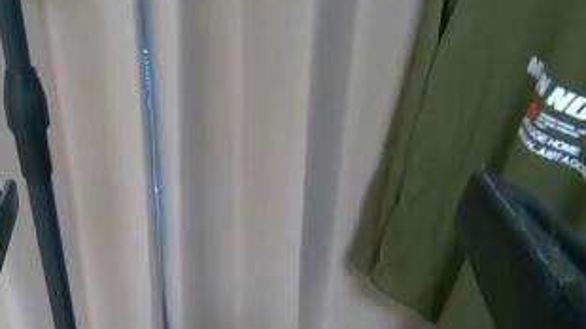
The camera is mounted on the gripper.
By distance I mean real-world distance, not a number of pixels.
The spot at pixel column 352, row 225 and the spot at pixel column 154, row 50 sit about 0.363 meters from each other.
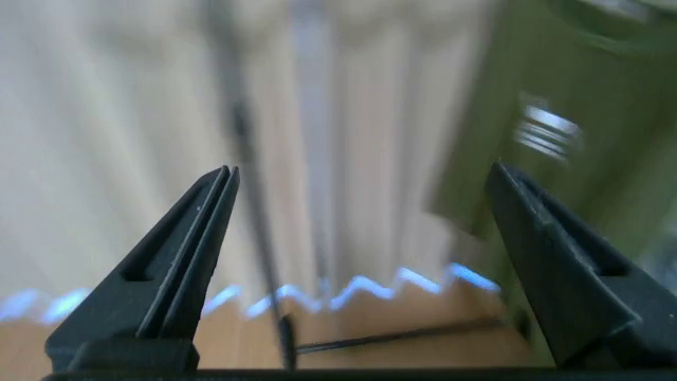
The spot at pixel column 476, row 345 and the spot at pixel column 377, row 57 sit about 0.848 meters from each other.
